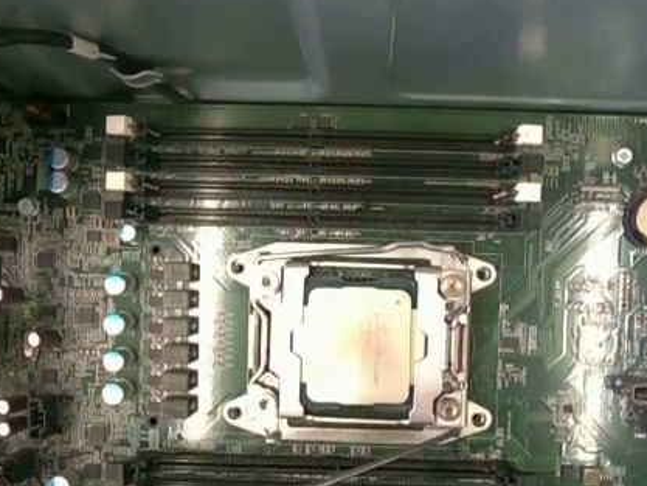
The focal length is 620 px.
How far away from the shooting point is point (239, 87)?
238 mm

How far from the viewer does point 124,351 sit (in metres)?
0.24

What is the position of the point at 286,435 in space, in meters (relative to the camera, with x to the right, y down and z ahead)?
(-0.014, 0.074, 0.232)

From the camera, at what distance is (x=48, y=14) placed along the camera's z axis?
18.4 centimetres

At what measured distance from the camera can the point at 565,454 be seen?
22.5 cm

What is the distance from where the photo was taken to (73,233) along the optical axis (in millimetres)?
245

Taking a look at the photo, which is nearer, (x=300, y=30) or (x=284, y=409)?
(x=300, y=30)

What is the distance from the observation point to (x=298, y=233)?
238 millimetres

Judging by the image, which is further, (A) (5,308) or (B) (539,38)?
(A) (5,308)

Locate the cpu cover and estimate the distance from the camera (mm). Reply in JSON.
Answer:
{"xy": [456, 348], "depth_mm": 224}

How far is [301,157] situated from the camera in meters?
0.24

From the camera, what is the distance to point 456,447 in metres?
0.23

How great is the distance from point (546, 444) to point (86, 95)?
221 millimetres

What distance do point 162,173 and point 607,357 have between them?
0.18 meters

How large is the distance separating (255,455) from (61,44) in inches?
6.11

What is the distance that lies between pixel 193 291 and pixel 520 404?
0.13 metres

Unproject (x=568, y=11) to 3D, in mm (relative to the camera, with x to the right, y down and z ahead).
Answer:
(63, -59, 158)

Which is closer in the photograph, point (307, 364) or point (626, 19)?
point (626, 19)
